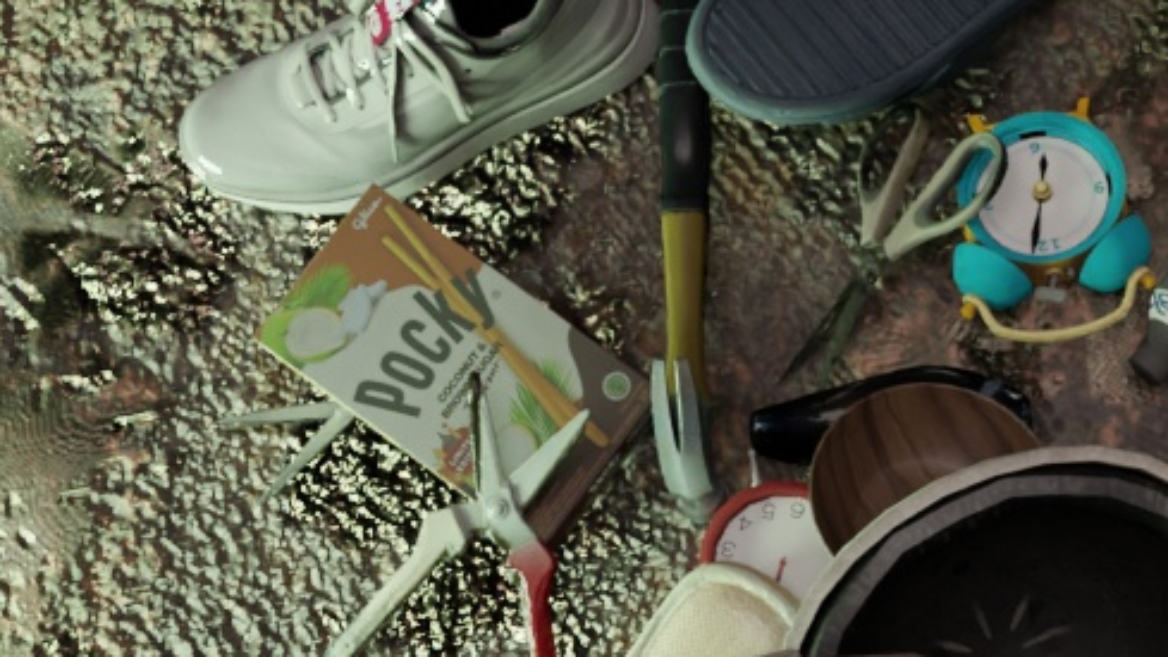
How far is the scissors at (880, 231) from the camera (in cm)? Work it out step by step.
Edges: (976, 116), (829, 361)
Physical size across the line of sight ~ 14.5 cm
Apparent size = sqrt((976 - 829)**2 + (361 - 116)**2) = 286 px
Focal length ~ 2190 px
Depth = focal length * physical size / apparent size = 2190 * 14.5 / 286 = 111.0 cm
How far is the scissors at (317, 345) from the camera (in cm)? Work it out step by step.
Edges: (321, 249), (321, 453)
Physical size across the line of sight ~ 10.7 cm
Apparent size = 453 - 249 = 204 px
Depth = focal length * physical size / apparent size = 2190 * 10.7 / 204 = 114.9 cm
